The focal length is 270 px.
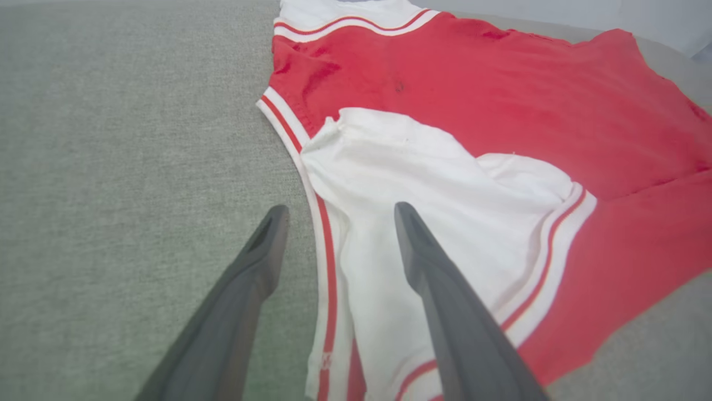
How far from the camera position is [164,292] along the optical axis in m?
0.111

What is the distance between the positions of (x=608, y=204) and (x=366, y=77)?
183mm

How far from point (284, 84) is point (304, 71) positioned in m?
0.018

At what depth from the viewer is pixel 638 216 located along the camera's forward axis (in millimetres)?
168

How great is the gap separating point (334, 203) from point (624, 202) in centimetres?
19.4

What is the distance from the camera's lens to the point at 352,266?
125 mm

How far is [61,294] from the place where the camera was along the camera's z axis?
10.4cm

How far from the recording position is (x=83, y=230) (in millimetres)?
118

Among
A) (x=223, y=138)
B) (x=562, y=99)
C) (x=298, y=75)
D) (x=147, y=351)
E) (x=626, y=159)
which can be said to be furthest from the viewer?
(x=562, y=99)

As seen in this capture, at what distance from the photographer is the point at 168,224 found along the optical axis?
0.125m

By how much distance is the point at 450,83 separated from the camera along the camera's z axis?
0.214 m

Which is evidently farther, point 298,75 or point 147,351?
point 298,75

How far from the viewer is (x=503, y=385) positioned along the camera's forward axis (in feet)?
0.165

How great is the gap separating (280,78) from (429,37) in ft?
0.489

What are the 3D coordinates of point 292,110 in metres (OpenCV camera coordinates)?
(-0.037, -0.048, 0.162)

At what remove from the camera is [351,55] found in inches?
7.95

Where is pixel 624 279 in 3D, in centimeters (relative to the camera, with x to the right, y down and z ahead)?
(15.1, 5.0, 14.6)

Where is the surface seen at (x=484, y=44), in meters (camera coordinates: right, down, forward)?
(0.122, -0.138, 0.253)

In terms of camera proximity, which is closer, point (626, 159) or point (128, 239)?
point (128, 239)

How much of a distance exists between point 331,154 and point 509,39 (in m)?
0.240

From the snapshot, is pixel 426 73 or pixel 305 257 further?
pixel 426 73

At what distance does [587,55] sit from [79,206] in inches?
16.97

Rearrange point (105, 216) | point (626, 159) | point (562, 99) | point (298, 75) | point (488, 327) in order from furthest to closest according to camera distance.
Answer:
1. point (562, 99)
2. point (626, 159)
3. point (298, 75)
4. point (105, 216)
5. point (488, 327)
